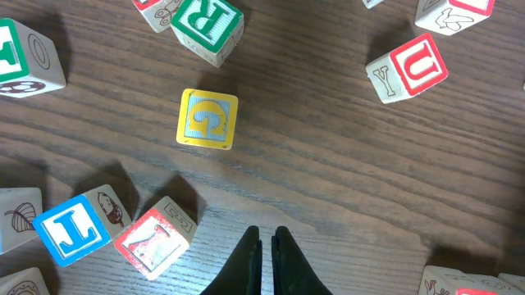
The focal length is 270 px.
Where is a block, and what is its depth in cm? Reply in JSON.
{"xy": [31, 74], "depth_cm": 13.6}
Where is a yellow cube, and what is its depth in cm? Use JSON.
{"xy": [208, 107], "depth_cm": 14.4}
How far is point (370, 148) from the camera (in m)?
0.187
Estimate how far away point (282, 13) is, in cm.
17.7
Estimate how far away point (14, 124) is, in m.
0.161
